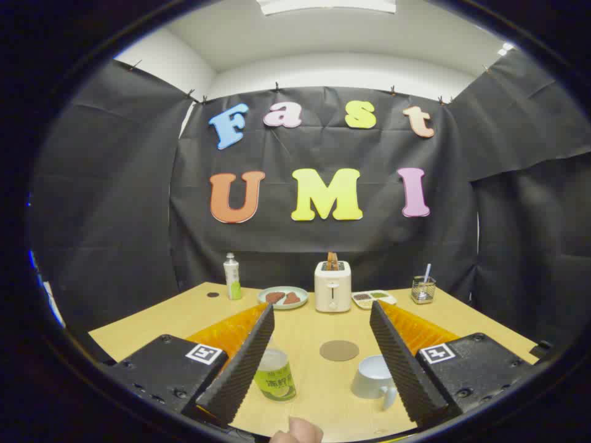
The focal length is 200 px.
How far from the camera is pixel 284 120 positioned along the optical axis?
95.4 centimetres

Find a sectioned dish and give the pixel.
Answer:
(373, 298)

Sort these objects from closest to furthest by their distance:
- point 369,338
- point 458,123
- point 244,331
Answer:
1. point 244,331
2. point 369,338
3. point 458,123

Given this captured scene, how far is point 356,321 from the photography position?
499 millimetres

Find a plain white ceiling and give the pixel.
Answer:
[325, 43]

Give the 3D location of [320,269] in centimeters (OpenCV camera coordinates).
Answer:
(8.5, 19.3, 67.7)

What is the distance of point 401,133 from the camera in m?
0.870

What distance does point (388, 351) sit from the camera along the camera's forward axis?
0.081 meters

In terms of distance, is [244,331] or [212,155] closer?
[244,331]

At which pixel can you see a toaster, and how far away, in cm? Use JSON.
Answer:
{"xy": [332, 286], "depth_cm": 57.5}

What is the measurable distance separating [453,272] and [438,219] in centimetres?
34.5

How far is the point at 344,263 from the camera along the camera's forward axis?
2.344 feet

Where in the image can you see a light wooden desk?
(319, 394)

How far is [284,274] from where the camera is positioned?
0.872 metres

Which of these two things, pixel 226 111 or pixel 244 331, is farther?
pixel 226 111

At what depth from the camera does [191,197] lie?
924 millimetres

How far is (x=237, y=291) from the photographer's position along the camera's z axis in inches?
27.31

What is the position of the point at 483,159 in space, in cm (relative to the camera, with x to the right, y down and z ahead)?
(98.4, -40.7, 63.8)

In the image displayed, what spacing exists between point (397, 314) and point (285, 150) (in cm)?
97.7

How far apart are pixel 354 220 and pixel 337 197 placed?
0.472ft

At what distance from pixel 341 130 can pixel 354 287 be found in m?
0.902

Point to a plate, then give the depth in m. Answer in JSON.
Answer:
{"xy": [280, 304], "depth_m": 0.636}
